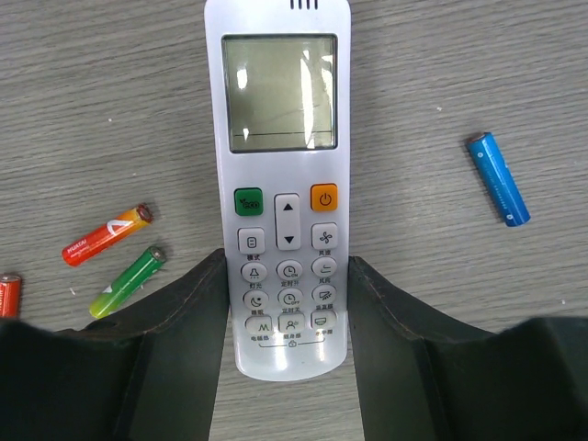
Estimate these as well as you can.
> What's the camera's distance to the spot at pixel (119, 84)? I need it in cm. Digits only.
15.6
> I need to know which of the spot at pixel (423, 223) and the spot at pixel (338, 152) is farther from the camera.
spot at pixel (423, 223)
> What's the camera depth reading for the spot at pixel (21, 161)? I need it in cm. Digits only.
16.3
> If I drew a straight line from the spot at pixel (338, 152) to the spot at pixel (204, 325), how long would it be? I need it in cm. Digits only.
7.0
> In terms of distance from the camera, does the spot at pixel (204, 325) exceed the spot at pixel (15, 50)?
no
> How far does the camera sit from the spot at pixel (542, 91)? I need it in cm. Digits only.
15.4
> The spot at pixel (119, 84) and the spot at pixel (542, 91): distance? I need it in cm. Digits only.
18.4
